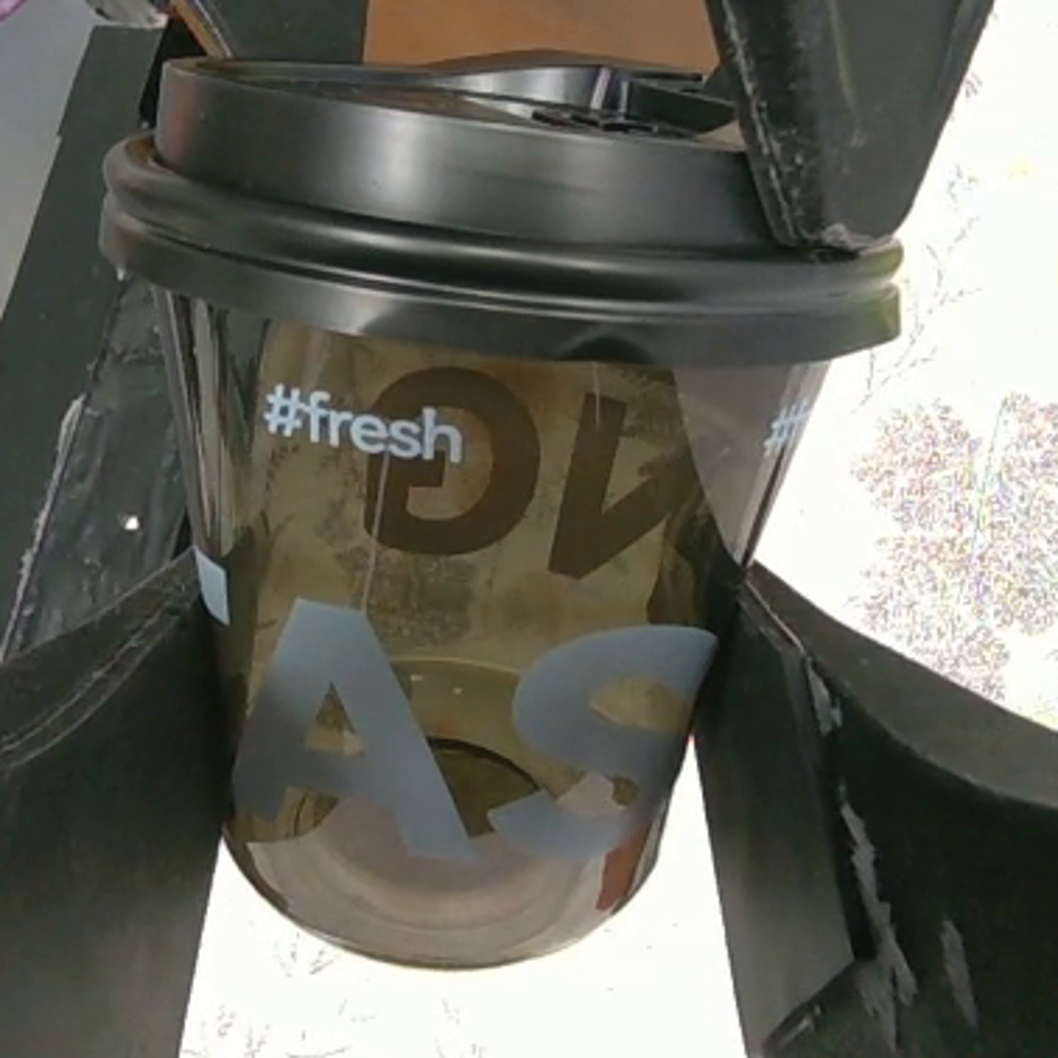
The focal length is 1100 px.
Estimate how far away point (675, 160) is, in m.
0.09
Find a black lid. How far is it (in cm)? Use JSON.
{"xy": [555, 208], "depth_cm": 8.7}
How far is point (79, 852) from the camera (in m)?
0.08
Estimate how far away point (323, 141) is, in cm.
8.9
